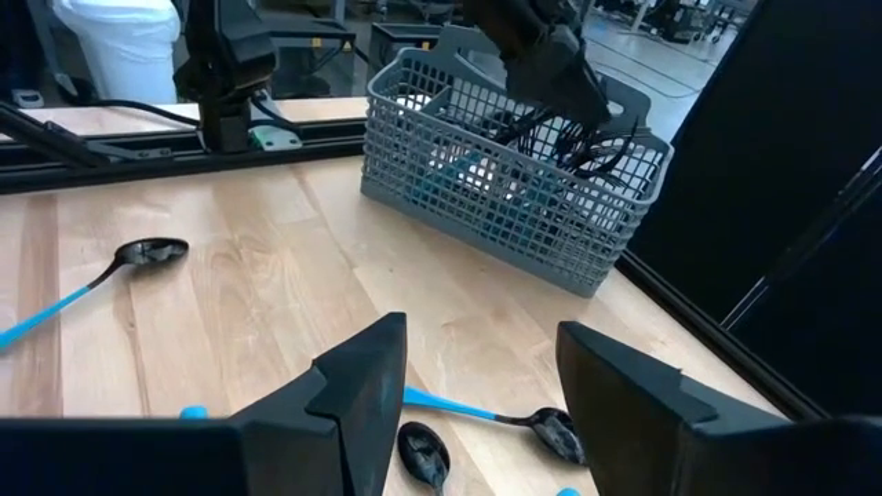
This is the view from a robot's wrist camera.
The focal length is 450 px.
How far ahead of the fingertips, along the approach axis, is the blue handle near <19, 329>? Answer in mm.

185 mm

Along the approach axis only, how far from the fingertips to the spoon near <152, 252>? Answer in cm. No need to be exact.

28 cm

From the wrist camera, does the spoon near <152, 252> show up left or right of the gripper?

left

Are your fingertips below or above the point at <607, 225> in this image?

below

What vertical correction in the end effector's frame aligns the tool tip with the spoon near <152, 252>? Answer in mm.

down: 87 mm

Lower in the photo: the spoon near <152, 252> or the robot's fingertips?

the robot's fingertips

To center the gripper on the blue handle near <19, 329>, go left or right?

left

